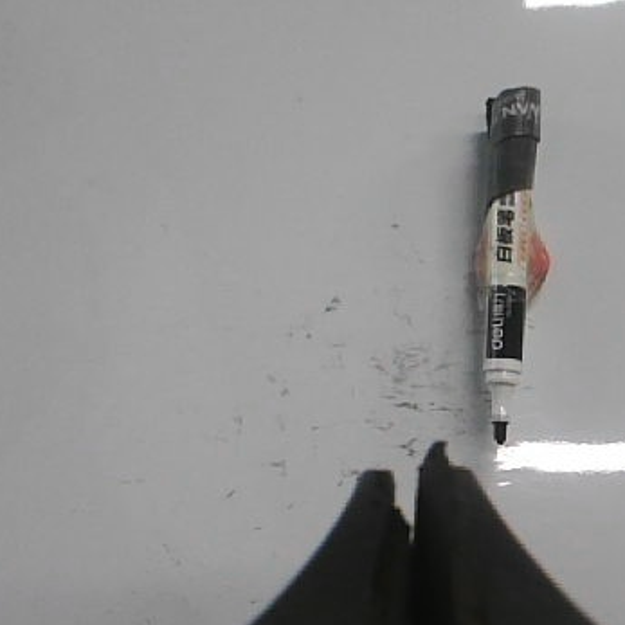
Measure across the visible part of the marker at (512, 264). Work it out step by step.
True size ≈ 11.9 cm
Opposite edges: (512, 89), (512, 398)
Apparent size = 398 − 89 = 309 px
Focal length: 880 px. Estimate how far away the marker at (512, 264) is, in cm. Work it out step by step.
Depth = focal length × true size / apparent size = 880 × 11.9 / 309 = 33.9 cm
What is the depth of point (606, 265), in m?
0.355
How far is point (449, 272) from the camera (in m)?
0.356
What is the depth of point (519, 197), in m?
0.335
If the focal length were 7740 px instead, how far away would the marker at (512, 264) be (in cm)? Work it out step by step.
Depth = focal length × true size / apparent size = 7740 × 11.9 / 309 = 298.1 cm
